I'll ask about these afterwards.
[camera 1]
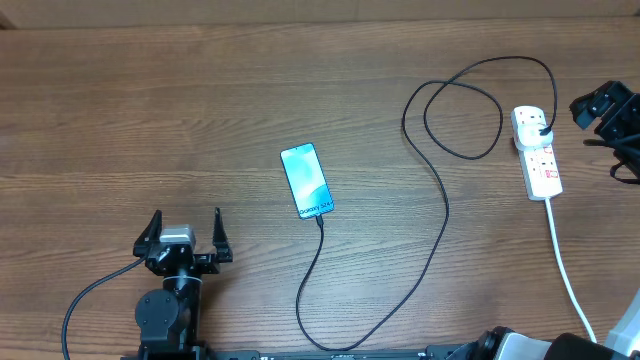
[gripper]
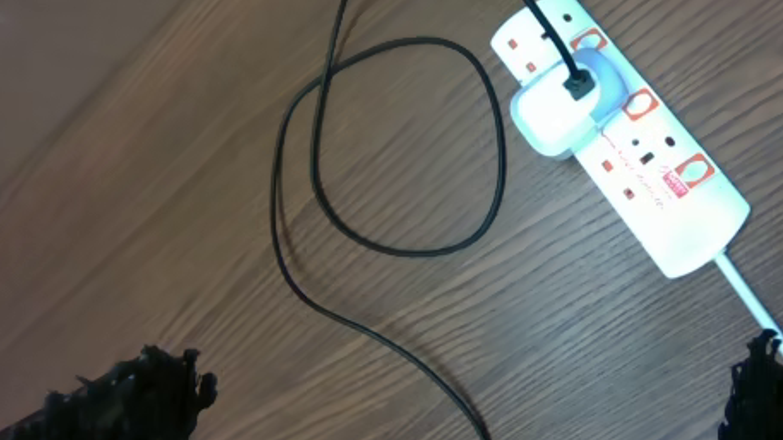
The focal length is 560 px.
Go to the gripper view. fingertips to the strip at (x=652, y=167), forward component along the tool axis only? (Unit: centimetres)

Approximately 24.7 cm

